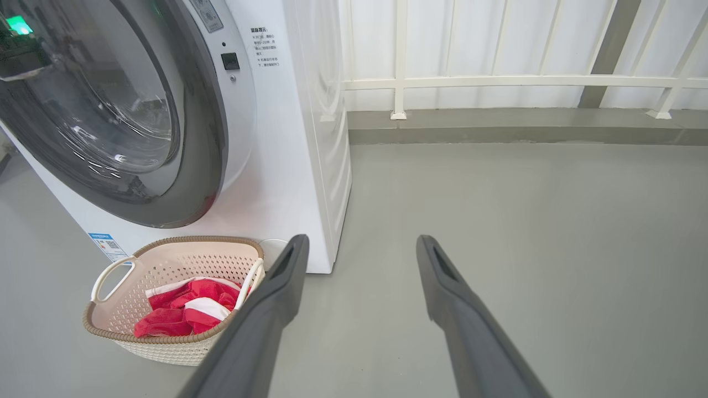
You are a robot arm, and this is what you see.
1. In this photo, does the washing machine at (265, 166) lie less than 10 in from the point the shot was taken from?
no
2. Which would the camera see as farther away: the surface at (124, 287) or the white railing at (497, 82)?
the white railing at (497, 82)
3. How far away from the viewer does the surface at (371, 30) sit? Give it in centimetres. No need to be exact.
approximately 103 cm
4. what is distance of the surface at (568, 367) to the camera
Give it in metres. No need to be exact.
approximately 0.40 m
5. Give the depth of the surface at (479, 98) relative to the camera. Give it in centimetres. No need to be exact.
approximately 121 cm
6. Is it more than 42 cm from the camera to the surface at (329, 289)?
yes
